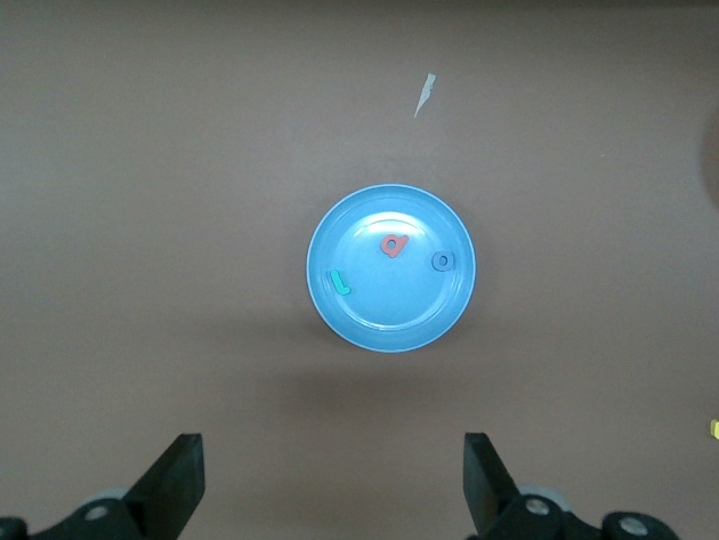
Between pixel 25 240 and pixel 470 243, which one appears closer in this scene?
pixel 470 243

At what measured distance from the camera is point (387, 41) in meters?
0.525

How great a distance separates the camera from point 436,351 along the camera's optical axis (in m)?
0.551

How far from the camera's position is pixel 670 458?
1.832 ft

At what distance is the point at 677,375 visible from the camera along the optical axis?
55.1 cm

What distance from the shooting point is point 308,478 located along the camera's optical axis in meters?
0.563

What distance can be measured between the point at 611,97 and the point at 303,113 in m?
0.371

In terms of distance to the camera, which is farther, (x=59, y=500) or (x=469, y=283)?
(x=59, y=500)

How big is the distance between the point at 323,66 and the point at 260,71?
0.246 feet

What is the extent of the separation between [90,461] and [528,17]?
0.774 meters

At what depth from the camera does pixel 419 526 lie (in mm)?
566

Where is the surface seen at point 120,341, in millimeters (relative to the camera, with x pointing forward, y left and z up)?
(553, 300, -90)

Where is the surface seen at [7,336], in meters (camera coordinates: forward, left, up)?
(0.554, 0.443, -0.083)

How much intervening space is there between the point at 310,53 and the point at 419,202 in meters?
0.220

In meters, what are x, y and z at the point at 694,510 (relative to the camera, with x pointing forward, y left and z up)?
(0.562, -0.434, -0.312)

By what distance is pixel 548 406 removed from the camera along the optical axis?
0.555m

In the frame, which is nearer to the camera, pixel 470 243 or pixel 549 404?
pixel 470 243

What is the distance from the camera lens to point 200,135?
535 millimetres

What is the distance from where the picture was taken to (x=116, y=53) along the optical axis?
529mm

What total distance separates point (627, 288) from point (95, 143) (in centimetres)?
67.8

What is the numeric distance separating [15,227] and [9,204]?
0.093 ft
